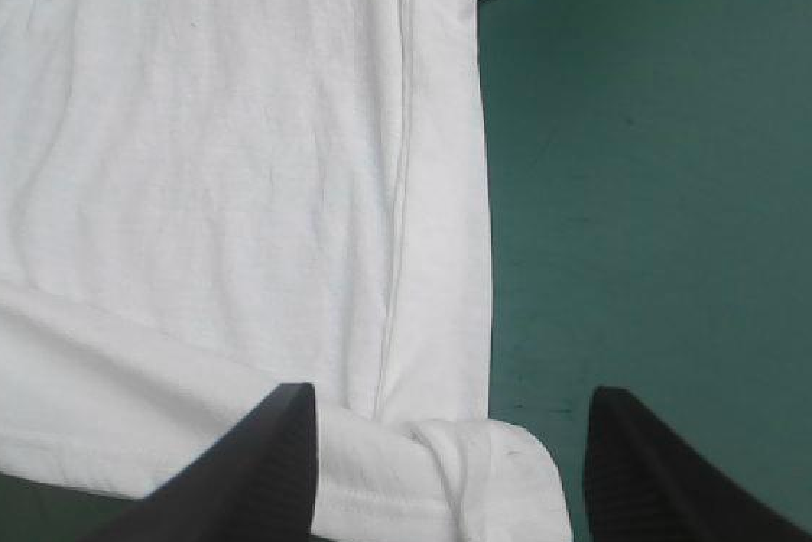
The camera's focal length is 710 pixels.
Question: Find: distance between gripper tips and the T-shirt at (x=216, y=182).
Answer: approx. 253 millimeters

